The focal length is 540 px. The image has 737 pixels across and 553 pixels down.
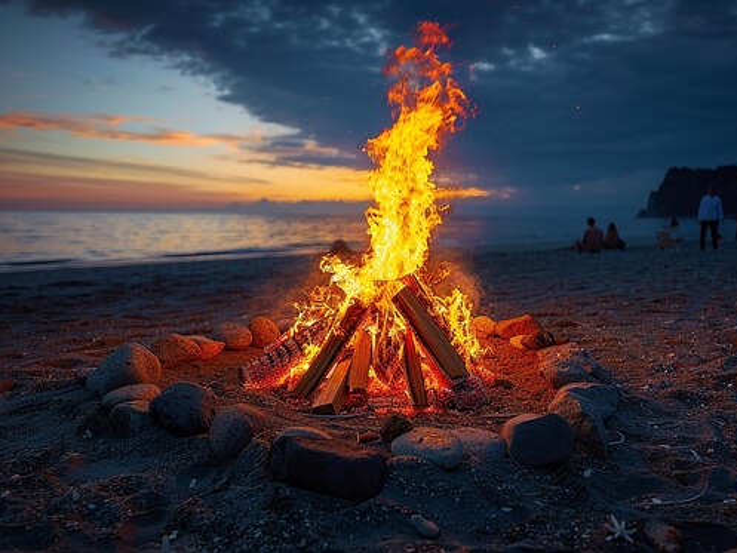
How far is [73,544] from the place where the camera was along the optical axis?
3240 mm

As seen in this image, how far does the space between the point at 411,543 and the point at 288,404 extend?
2623mm

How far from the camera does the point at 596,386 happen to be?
5093mm

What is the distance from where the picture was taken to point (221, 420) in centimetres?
432

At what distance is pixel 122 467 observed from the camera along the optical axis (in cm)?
423

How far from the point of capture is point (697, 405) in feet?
17.0

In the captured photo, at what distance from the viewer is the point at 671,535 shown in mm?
3068

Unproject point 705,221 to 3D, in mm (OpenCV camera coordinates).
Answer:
(13155, -2144, 20644)

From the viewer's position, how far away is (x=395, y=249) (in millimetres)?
6549

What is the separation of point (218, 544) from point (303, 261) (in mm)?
21159

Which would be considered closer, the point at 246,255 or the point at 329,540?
the point at 329,540

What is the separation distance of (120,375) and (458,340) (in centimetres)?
373

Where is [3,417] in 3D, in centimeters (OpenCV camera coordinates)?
(-355, 137, 532)

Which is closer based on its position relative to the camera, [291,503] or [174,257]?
[291,503]

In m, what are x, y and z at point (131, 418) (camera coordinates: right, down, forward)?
(-2.08, 1.25, 4.75)

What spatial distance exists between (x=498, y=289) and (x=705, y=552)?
11133 millimetres

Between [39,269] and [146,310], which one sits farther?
[39,269]

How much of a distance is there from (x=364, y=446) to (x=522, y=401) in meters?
2.18

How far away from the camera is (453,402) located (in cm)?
529

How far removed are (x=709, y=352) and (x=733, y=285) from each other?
648 centimetres

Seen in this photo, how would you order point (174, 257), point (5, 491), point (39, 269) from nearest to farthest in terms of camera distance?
point (5, 491), point (39, 269), point (174, 257)

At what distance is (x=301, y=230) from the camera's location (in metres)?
57.7

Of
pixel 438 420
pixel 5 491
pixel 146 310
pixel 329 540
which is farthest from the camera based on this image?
pixel 146 310
